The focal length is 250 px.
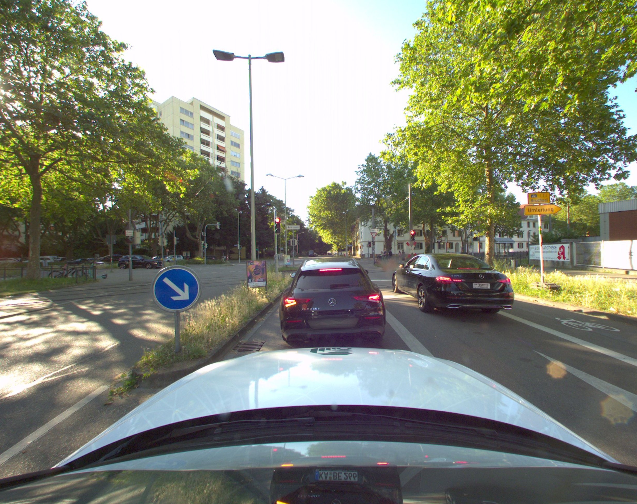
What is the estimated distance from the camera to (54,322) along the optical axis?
652cm

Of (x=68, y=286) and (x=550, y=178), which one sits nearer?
(x=68, y=286)

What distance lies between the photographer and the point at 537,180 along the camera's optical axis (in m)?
15.2

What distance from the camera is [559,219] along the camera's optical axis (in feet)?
194

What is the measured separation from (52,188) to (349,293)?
2241 cm

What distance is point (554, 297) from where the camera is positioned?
7.20 m

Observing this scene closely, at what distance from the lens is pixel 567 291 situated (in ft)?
24.2

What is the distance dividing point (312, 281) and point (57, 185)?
806 inches

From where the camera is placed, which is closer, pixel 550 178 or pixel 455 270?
pixel 455 270

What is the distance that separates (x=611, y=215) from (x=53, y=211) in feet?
135

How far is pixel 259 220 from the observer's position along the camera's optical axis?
58431mm

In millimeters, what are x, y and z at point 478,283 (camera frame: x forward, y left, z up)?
(5198, -3381, -653)

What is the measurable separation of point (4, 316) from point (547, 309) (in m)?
14.5

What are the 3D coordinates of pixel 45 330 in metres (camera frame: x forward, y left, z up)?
(5.80, 6.01, -1.72)

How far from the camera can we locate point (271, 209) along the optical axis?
214 ft

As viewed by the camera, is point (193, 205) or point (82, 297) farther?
point (193, 205)

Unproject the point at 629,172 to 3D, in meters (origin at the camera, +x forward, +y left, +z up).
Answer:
(11.29, -14.64, 3.70)

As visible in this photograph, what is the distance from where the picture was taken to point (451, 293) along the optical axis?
5.22 m

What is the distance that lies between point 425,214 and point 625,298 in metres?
25.9

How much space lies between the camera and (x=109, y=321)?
6.41m

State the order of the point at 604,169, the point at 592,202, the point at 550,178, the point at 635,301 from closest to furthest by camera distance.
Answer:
the point at 635,301
the point at 604,169
the point at 550,178
the point at 592,202

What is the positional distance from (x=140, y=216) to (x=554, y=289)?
149 feet

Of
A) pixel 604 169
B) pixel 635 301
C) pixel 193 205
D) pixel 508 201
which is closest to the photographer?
pixel 635 301
